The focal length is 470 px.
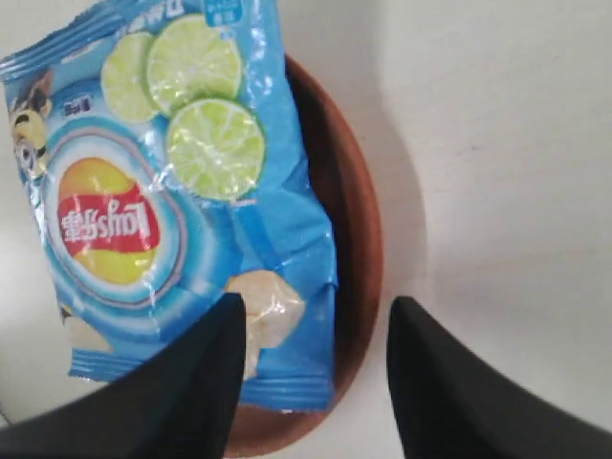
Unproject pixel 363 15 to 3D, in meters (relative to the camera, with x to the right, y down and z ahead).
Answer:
(0.017, -0.058, 0.141)

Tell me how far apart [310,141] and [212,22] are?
0.048m

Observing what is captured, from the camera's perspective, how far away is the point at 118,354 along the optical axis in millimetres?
152

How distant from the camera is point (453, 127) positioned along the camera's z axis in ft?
0.423

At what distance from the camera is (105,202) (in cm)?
13.5

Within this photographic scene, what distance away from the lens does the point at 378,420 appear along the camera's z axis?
147 mm

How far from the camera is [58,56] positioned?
13.8 cm

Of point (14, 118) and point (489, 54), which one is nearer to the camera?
point (489, 54)

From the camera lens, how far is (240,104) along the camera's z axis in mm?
115

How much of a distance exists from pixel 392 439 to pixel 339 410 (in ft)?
0.065

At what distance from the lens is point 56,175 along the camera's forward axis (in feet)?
0.466

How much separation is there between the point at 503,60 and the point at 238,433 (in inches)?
5.57

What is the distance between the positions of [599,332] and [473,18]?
8.4 cm

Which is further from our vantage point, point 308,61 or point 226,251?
point 308,61

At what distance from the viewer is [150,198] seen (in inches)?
5.03

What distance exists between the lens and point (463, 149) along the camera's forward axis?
0.420 ft

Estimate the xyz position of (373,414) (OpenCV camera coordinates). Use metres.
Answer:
(0.021, 0.064, 0.148)

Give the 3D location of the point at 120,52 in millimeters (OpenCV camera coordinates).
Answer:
(-48, -41, 123)

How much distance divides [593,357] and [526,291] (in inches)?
0.82
